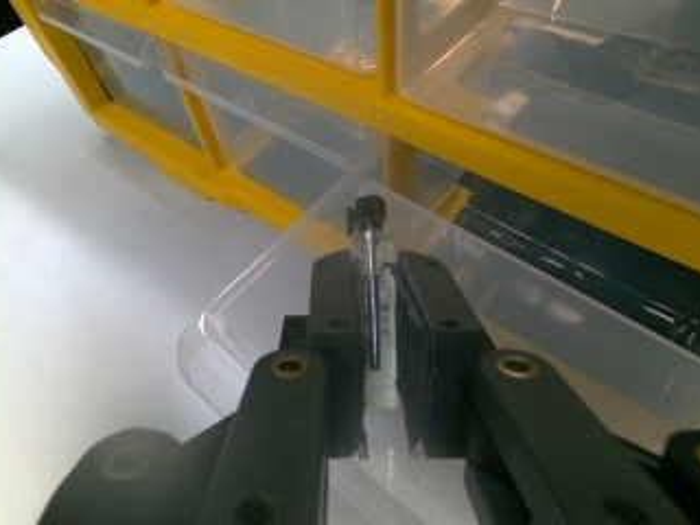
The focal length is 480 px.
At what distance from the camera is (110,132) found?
1.038 feet

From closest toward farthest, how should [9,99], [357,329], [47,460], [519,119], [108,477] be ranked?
[108,477] → [357,329] → [519,119] → [47,460] → [9,99]

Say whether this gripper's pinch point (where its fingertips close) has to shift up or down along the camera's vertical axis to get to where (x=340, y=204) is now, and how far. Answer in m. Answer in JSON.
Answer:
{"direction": "up", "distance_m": 0.024}

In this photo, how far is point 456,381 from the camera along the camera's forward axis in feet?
0.252

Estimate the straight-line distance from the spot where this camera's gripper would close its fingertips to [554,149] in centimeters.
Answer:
5.9

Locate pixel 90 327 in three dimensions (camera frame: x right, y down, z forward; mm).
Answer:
(-138, 34, 247)

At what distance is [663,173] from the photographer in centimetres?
11.0

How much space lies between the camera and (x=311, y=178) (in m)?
0.218

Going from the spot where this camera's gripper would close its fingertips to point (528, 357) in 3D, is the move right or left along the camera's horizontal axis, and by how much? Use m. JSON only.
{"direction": "right", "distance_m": 0.022}

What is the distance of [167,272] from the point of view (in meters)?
0.263

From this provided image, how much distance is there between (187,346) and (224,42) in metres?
0.118

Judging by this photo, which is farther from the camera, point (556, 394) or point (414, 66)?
point (414, 66)

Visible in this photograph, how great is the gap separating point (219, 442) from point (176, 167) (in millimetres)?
248

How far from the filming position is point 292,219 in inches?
9.69

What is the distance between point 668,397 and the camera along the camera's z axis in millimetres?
121

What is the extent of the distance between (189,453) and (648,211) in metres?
0.111

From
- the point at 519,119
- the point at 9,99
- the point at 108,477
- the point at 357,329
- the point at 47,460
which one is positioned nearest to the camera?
the point at 108,477

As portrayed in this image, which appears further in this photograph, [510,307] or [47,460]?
[47,460]

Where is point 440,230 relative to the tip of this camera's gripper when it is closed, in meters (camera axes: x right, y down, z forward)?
(0.022, -0.016, 0.029)

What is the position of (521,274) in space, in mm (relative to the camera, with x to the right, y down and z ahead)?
(47, 3, 132)

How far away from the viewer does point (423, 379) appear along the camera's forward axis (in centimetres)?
7.9

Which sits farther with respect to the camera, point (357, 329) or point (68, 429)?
point (68, 429)

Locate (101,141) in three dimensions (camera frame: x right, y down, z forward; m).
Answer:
(-0.180, -0.088, 0.336)

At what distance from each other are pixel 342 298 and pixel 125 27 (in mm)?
203

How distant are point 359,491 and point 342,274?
40 millimetres

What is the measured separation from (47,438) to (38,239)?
0.431ft

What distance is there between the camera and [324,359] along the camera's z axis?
0.073 m
